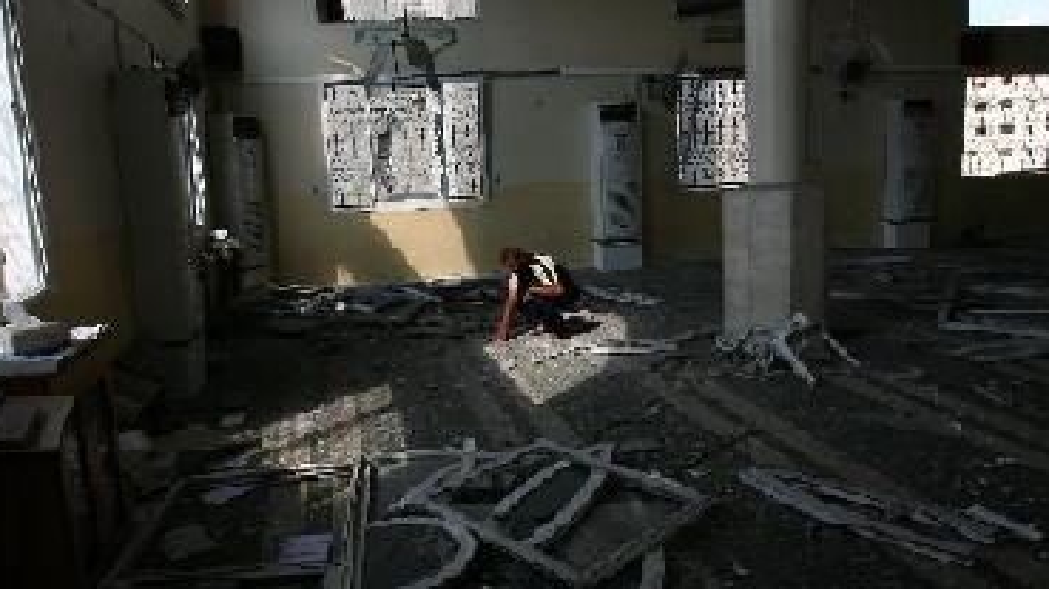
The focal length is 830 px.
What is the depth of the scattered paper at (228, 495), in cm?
381.8
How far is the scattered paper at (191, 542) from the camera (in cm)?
333.0
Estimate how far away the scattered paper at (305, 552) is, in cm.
322.4
